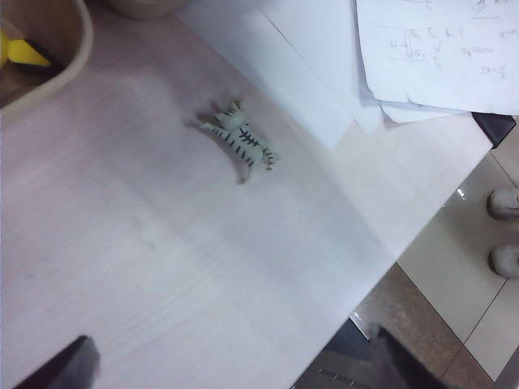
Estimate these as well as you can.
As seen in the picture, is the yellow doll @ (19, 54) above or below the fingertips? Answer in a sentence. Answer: In the picture, the yellow doll @ (19, 54) is above the fingertips.
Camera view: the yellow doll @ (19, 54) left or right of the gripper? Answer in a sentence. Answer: To grasp the yellow doll @ (19, 54), the jaws have to slide left.
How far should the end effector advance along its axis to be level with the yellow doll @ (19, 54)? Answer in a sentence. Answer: In the gripper's forward direction, the gap from the tips to the yellow doll @ (19, 54) measures 16.5 cm.
